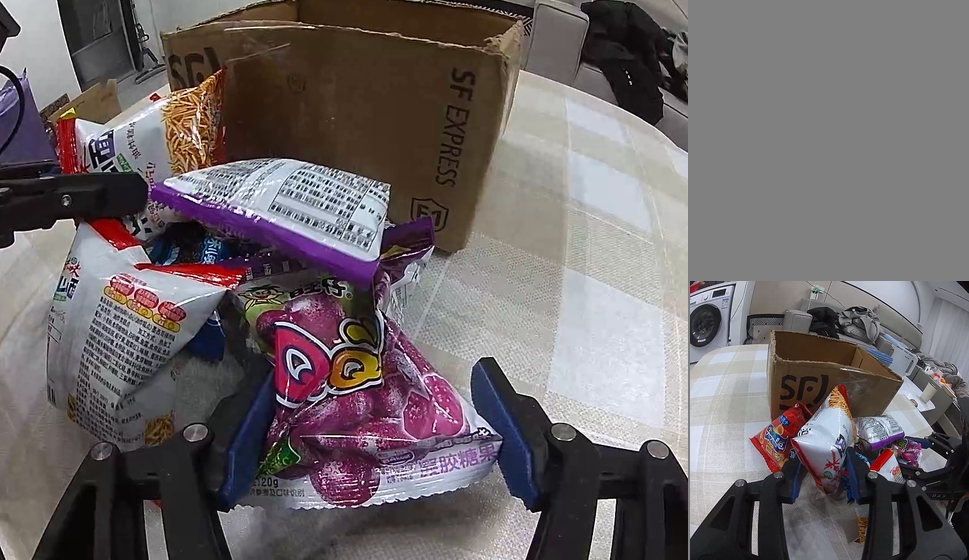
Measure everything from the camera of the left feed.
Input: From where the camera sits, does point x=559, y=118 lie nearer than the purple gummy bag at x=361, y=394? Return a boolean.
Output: False
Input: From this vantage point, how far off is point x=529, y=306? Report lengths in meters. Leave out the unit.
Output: 0.151
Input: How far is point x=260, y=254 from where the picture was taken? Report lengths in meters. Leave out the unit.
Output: 0.110
